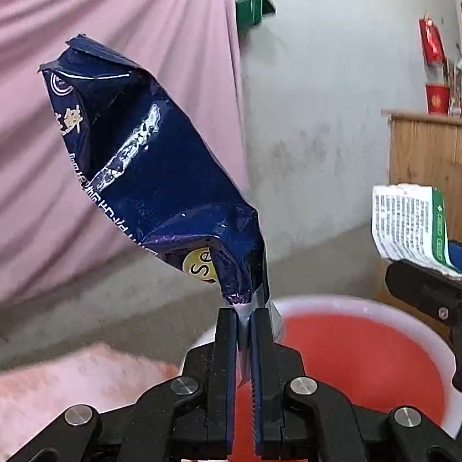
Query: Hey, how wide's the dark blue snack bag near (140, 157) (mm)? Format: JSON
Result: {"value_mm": 38}
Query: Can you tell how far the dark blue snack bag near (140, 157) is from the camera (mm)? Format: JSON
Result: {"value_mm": 96}
